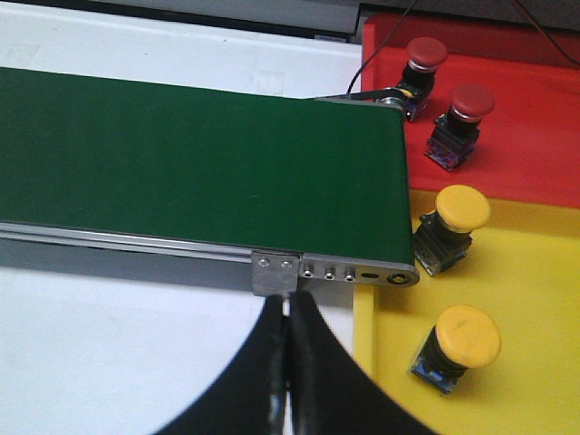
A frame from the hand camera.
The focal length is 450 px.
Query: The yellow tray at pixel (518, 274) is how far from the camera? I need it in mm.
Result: 372 mm
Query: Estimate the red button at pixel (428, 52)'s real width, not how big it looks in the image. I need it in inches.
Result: 1.4 in
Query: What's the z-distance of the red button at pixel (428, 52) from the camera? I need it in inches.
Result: 16.3 in
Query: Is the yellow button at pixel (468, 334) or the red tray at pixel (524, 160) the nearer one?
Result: the yellow button
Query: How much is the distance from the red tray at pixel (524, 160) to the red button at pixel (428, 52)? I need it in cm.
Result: 14.5 cm
